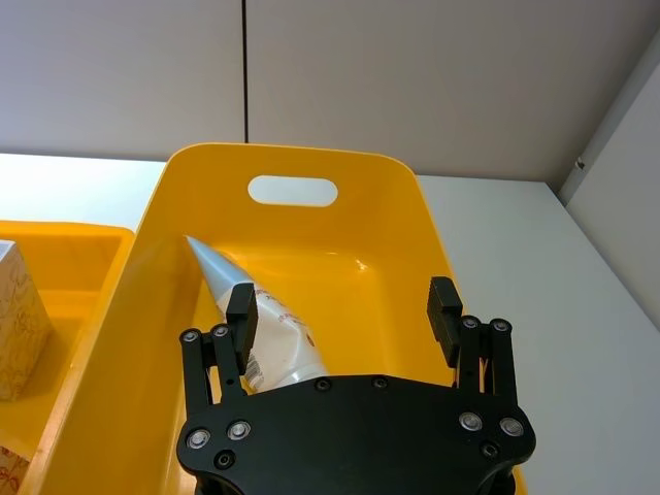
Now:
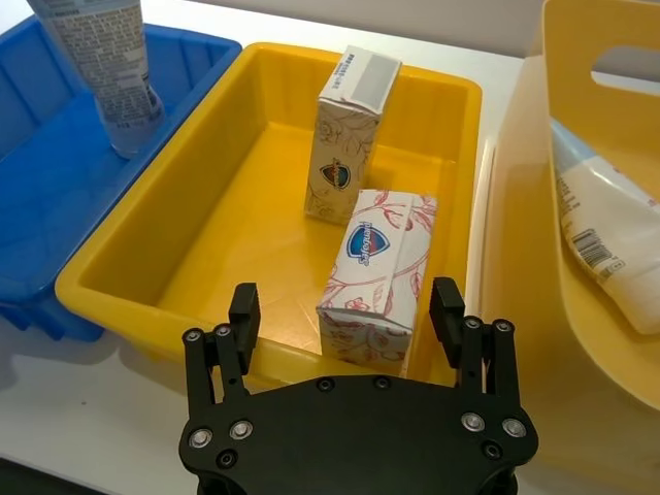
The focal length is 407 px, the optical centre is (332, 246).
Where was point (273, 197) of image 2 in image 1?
out of view
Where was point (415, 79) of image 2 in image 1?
[65, 234]
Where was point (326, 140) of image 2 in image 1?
out of view
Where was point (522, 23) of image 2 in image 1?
[228, 137]
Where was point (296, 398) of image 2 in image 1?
on the gripper
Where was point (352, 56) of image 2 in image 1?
out of view
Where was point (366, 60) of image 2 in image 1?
out of view
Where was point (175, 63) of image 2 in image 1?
out of view
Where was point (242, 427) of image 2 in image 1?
on the gripper
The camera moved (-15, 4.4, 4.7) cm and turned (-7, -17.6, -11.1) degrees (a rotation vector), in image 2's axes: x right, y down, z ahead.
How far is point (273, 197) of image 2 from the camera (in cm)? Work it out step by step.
Match in image 1: out of view, so can't triangulate
Depth by eye ≈ 30.2 cm
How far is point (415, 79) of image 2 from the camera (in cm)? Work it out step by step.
Match in image 1: (65, 234)
Lens distortion: small
Corrected for the turn = (65, 234) rotated by (7, 17.6, 11.1) degrees = (225, 154)
Shift in x = 225 − 415 = -190 px
Pixels from centre = 225 − 332 = -107 px
Depth = (focal length × move right − pixels from centre × move ahead) ÷ shift = (407 × (-15) − (-107) × 4.7) ÷ (-190) = (-6105 − (-502.9)) ÷ (-190) = -5602.1 ÷ (-190) = 29.5 cm
